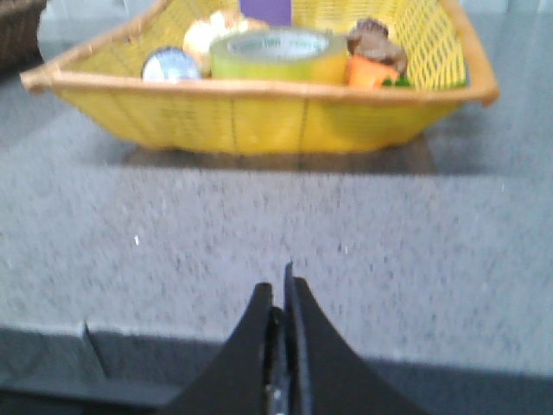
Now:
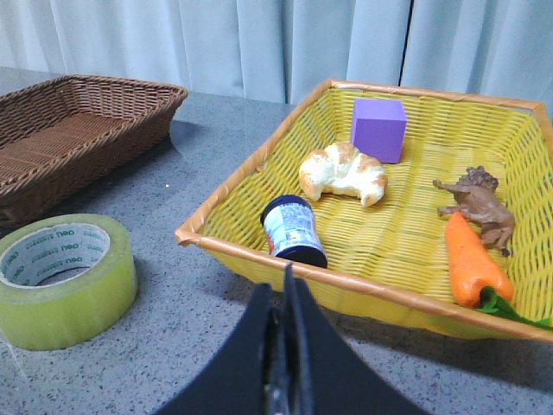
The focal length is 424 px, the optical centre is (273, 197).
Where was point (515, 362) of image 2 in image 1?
[416, 160]
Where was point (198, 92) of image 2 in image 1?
[75, 17]
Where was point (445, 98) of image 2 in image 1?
out of view
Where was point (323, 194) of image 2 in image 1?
hidden
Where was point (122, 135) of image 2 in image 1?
out of view
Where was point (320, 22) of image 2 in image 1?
out of view
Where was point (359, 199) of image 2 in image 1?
hidden
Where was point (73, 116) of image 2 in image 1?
out of view
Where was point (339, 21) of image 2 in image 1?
out of view
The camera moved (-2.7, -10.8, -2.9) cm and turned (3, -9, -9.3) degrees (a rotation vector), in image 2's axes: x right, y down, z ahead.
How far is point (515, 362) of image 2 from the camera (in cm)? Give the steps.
Same point in image 1: (416, 160)
Lens distortion: small
Corrected for the turn = (416, 160) rotated by (-3, 9, 9.3) degrees = (497, 211)
Disparity in y = 211 - 362 = -151 px
Pixels from centre = 211 - 197 = 14 px
Depth = (focal length · move down - pixels from centre · move ahead) / disparity = (424 · (-10.8) - 14 · (-2.9)) / (-151) = (-4579.2 - (-40.6)) / (-151) = -4538.6 / (-151) = 30.1 cm
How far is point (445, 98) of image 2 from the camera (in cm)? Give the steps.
Same point in image 1: out of view, so can't triangulate
Estimated depth ≈ 56.2 cm
